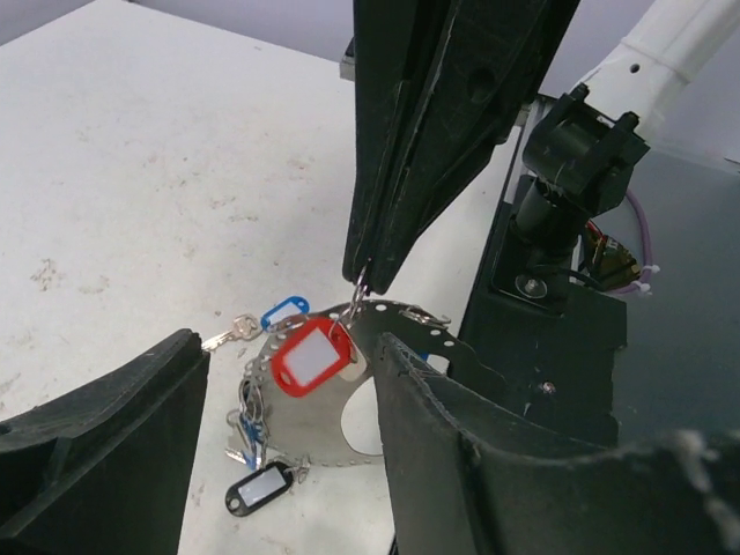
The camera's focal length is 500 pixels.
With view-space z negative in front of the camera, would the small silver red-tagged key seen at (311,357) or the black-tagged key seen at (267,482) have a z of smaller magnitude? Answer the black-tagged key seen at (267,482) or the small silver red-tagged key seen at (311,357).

the small silver red-tagged key

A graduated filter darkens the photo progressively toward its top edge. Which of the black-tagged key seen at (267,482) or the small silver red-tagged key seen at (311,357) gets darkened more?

the small silver red-tagged key

